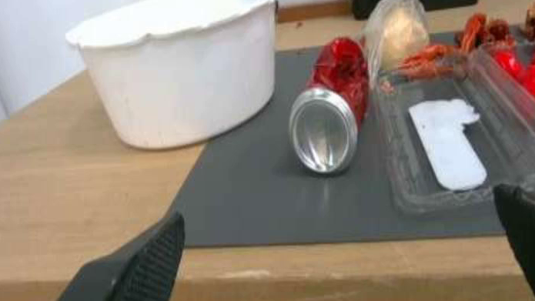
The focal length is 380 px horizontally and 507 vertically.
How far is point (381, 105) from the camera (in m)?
0.381
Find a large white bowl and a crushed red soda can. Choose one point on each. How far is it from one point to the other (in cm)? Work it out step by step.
Large white bowl: at (179, 62), depth ≈ 34.6 cm
Crushed red soda can: at (329, 115), depth ≈ 29.0 cm
Difference in the image plane ≈ 14.1 cm
Depth difference = 34.6 - 29.0 = 5.6 cm
Total distance = √(difference in the image plane² + depth difference²) = √(14.1² + 5.6²) = 15.2 cm
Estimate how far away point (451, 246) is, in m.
0.235
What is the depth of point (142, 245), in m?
0.096
